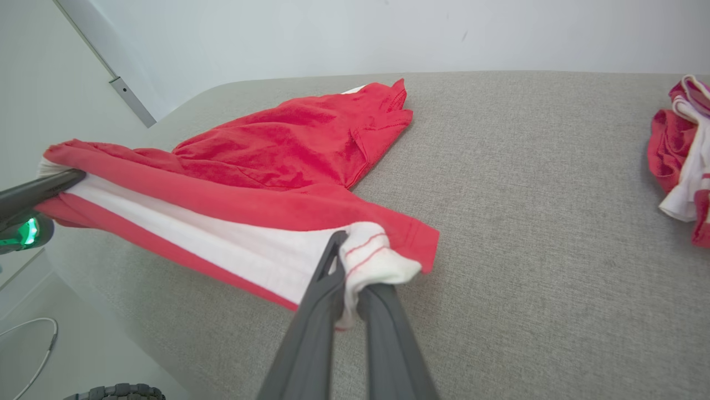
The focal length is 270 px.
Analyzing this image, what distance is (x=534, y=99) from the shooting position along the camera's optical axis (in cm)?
29.3

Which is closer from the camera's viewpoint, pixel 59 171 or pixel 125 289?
pixel 59 171

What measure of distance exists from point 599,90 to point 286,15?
2.094ft

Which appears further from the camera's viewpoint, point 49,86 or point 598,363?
point 49,86

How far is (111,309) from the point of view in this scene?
0.260 m

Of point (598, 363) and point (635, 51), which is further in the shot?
point (635, 51)

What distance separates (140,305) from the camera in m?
0.251

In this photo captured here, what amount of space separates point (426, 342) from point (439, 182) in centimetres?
12.8

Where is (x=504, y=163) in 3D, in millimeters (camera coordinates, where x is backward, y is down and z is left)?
(-239, -31, -131)

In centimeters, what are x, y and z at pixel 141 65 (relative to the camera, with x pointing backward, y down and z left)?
(-97.3, -48.8, 77.5)

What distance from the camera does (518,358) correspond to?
0.518ft

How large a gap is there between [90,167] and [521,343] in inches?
12.01

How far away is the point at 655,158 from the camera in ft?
0.651

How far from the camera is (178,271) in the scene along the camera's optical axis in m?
0.264

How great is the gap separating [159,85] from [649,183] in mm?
1355

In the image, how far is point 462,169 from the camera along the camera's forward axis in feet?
0.802

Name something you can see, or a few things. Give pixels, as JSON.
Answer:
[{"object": "pale floor", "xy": [100, 345]}, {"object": "thin white cable", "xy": [54, 336]}, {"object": "ridged black tyre", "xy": [116, 392]}]

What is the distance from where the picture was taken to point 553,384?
0.485 ft
